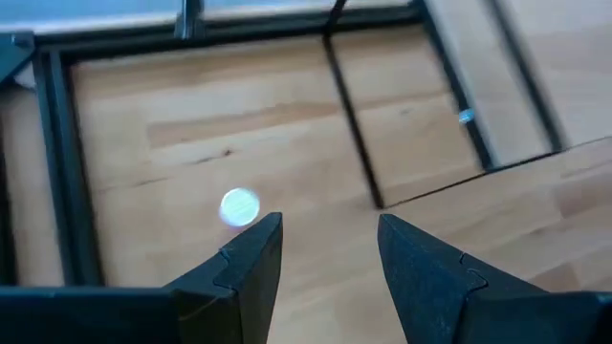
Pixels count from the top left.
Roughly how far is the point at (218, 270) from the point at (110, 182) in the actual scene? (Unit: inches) 9.9
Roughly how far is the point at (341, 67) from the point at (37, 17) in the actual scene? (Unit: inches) 11.6
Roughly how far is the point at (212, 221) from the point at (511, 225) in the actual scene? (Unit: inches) 12.7
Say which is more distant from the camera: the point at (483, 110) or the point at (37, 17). point at (37, 17)
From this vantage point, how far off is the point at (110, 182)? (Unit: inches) 10.4
